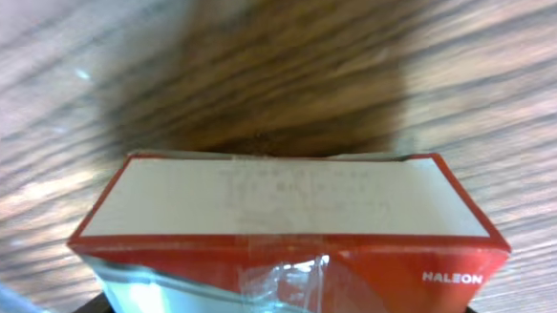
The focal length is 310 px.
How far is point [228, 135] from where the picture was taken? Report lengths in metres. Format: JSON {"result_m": 0.081}
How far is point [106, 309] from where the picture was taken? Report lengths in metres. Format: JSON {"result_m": 0.060}
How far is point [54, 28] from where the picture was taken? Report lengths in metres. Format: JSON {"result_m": 0.064}
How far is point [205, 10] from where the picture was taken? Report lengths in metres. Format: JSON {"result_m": 0.063}
